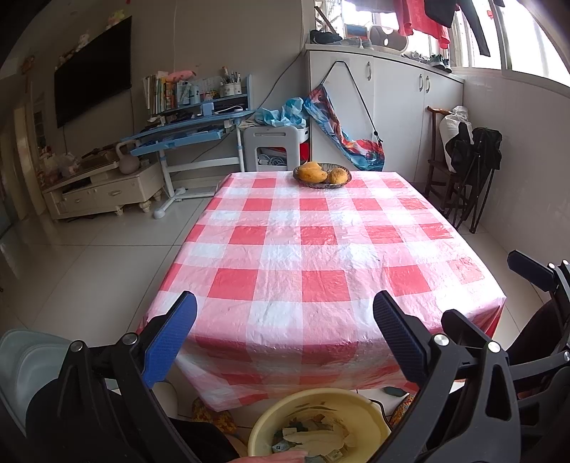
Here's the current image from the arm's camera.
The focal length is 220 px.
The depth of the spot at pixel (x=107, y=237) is 1135 millimetres.
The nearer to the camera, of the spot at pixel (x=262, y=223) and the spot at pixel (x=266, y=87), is the spot at pixel (x=262, y=223).
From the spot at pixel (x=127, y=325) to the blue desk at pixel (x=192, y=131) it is 974 millimetres.
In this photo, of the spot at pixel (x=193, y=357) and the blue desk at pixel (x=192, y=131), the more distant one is the blue desk at pixel (x=192, y=131).
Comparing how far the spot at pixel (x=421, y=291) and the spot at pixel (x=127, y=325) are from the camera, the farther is the spot at pixel (x=127, y=325).
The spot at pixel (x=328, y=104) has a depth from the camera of 1103 millimetres.
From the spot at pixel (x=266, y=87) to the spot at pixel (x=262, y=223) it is 1293 millimetres.
